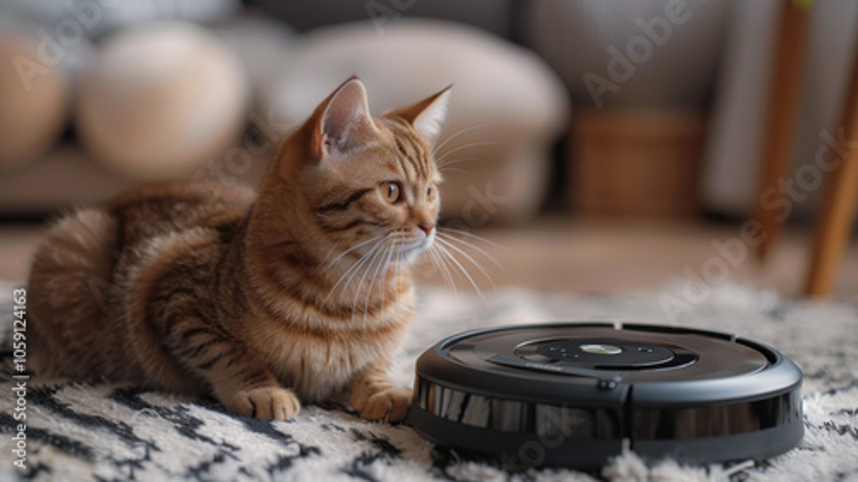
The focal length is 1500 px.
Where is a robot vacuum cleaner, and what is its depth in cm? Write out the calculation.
Location: (606, 395)
Edge pixels: (414, 391), (798, 398)
Size in pixels = √((798 - 414)² + (398 - 391)²) = 384 px
Physical size ≈ 33.9 cm
Depth = focal length × physical size / size in pixels = 1500 × 33.9 / 384 = 132.4 cm
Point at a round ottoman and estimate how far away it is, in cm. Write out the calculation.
Location: (162, 102)
Edge pixels: (79, 132), (242, 71)
Size in pixels = √((242 - 79)² + (132 - 71)²) = 174 px
Physical size ≈ 32.7 cm
Depth = focal length × physical size / size in pixels = 1500 × 32.7 / 174 = 281.9 cm
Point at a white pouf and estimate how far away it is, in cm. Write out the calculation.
Location: (477, 102)
Edge pixels: (306, 40), (546, 150)
Size in pixels = √((546 - 306)² + (150 - 40)²) = 264 px
Physical size ≈ 52.9 cm
Depth = focal length × physical size / size in pixels = 1500 × 52.9 / 264 = 300.6 cm
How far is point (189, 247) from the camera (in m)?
1.573
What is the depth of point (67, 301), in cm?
164.0
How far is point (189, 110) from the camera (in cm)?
278.3
